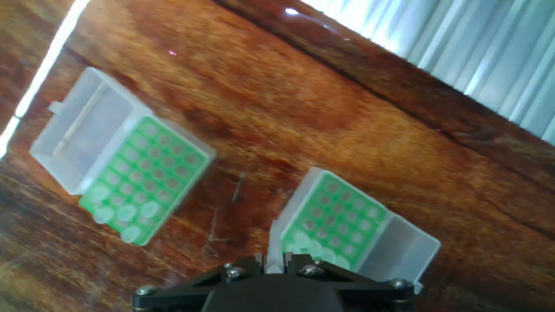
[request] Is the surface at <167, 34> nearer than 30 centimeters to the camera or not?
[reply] nope
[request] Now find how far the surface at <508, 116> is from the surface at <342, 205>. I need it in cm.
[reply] 32.2 centimeters
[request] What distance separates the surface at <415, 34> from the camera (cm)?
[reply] 57.3 centimeters
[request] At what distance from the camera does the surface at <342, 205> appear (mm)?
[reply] 445 millimeters
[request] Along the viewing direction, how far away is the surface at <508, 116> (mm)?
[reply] 584 millimeters
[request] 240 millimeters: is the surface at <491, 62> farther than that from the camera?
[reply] yep
